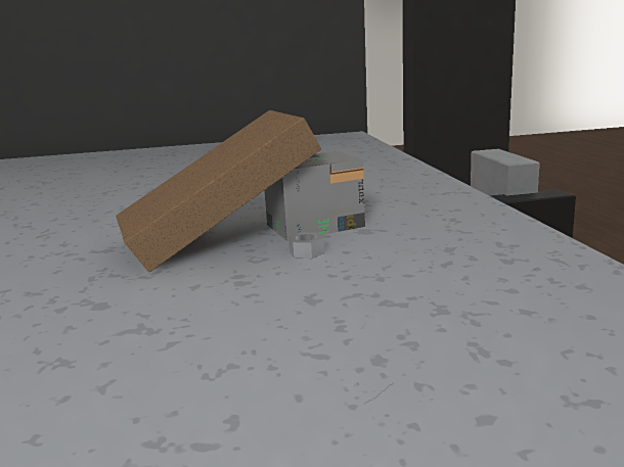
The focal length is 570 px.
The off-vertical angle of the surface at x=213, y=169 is 62°.
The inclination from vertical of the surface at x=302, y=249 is 0°.
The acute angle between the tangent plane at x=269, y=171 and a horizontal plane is 90°.
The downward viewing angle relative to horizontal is 18°.
